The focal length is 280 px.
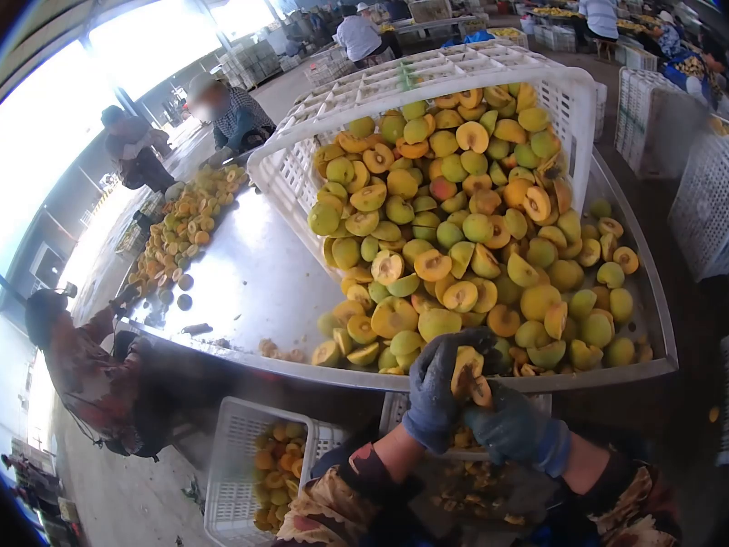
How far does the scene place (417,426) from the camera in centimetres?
28.6

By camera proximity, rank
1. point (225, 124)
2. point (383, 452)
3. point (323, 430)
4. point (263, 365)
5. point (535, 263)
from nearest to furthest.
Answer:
point (383, 452), point (535, 263), point (263, 365), point (323, 430), point (225, 124)

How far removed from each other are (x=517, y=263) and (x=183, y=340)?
33.05 inches

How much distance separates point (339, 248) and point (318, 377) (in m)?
0.242

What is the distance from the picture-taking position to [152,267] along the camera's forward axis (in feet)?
3.604

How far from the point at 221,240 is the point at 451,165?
2.953 feet

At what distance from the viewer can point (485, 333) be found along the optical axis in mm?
302

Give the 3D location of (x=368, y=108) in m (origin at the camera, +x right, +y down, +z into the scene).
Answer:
(0.003, -0.203, 0.303)

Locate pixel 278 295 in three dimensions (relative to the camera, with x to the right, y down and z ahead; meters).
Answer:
(-0.221, 0.056, 0.696)

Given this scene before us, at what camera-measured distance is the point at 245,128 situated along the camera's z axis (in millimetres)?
1413

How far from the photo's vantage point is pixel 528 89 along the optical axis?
1.221 feet

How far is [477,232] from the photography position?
1.451 ft

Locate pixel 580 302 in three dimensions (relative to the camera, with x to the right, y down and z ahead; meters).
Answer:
(0.347, 0.048, 0.353)

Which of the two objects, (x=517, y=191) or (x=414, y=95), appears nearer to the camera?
(x=414, y=95)

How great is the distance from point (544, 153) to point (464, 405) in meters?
0.431

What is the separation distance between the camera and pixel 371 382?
428mm

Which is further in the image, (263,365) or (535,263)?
(263,365)

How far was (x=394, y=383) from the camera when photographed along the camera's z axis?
414mm

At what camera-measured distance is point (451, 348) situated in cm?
28.0

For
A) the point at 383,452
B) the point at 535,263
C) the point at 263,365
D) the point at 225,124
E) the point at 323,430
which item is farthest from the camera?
the point at 225,124

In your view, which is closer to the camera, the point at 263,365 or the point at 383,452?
the point at 383,452

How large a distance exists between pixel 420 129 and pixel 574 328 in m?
0.450

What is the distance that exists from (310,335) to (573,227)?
22.56 inches
